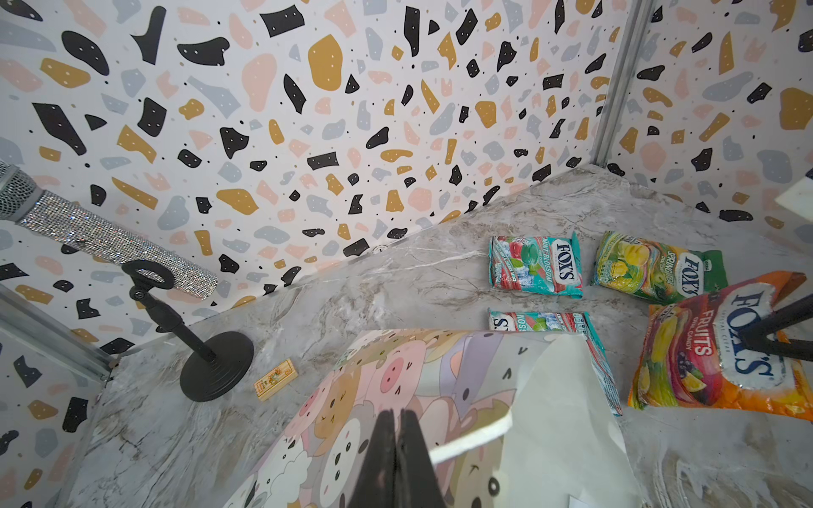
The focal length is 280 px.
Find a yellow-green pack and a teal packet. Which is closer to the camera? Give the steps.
Yellow-green pack: pixel (653, 270), depth ≈ 42.7 cm
Teal packet: pixel (535, 263), depth ≈ 47.4 cm
Comparison: 42.7 < 47.4
Closer: yellow-green pack
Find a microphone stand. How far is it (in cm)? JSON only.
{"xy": [218, 362], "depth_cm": 46.5}
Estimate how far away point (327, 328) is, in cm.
49.8
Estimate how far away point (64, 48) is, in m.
0.328
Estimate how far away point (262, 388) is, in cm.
42.7
